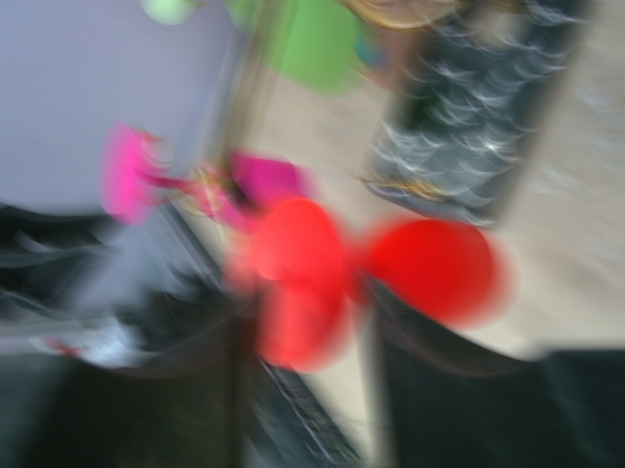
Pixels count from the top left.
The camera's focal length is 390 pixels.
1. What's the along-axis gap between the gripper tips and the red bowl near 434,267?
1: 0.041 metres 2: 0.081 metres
1
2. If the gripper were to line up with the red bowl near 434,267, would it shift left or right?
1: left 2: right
2
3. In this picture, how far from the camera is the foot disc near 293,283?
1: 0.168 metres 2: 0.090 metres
1
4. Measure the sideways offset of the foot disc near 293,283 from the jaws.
0.010 metres left
